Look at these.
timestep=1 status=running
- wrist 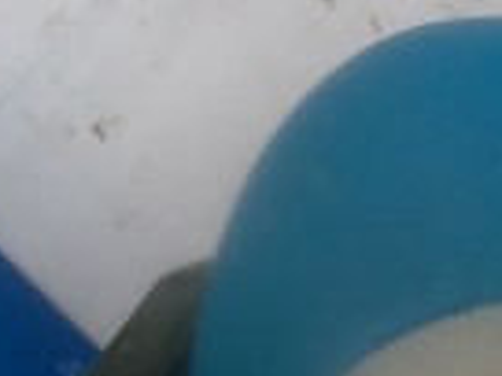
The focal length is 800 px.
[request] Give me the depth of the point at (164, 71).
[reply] Approx. 14.9 in.
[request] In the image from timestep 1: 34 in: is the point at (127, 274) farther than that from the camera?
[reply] No.
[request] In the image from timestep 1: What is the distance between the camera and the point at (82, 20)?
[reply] Approx. 15.1 in.
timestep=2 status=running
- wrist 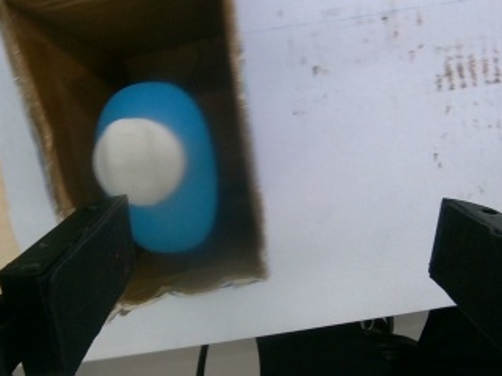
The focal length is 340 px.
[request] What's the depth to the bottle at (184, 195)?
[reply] Approx. 5.7 in.
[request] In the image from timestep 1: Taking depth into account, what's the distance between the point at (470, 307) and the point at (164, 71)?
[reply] Approx. 12.5 in.
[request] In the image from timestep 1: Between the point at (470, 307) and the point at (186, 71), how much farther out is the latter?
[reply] Approx. 11.9 in.
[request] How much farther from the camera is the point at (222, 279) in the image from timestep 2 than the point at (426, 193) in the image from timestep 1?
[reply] 3.6 in.
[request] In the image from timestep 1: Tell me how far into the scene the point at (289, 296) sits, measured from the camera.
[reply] Approx. 3.3 in.
